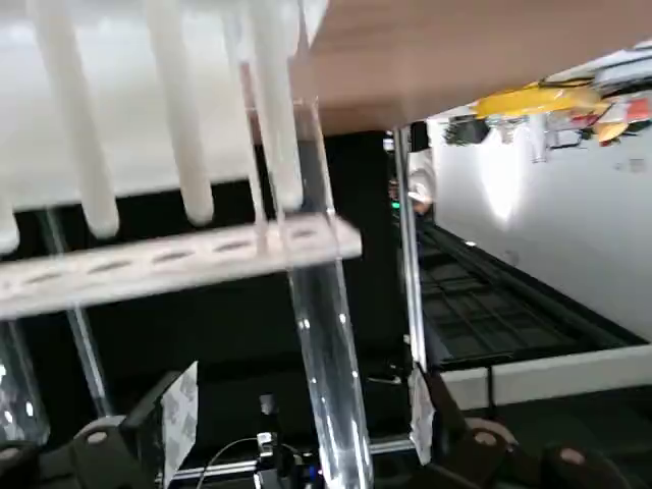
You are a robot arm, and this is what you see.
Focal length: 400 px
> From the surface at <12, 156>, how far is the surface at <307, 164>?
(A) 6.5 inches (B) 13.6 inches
A
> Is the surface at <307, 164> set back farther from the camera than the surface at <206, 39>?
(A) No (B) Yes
B
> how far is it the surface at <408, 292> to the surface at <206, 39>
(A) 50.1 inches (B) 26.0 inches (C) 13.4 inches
A
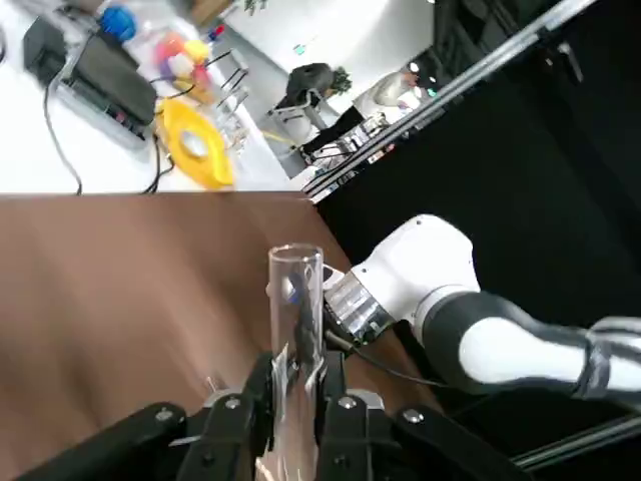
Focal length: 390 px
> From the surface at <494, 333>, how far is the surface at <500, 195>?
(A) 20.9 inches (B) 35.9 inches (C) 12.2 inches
B
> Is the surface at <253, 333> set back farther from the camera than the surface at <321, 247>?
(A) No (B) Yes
A
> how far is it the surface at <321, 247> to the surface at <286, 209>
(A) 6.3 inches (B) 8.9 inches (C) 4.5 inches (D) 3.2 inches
A
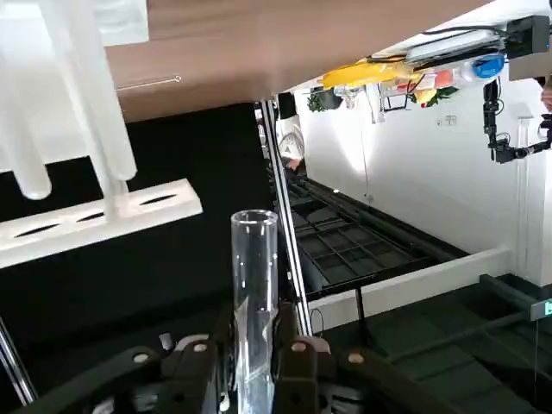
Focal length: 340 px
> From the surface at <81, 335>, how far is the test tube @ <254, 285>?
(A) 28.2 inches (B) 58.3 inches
B
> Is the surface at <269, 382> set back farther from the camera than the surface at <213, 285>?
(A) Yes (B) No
B
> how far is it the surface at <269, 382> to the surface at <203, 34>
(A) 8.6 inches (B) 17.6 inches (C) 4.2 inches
A
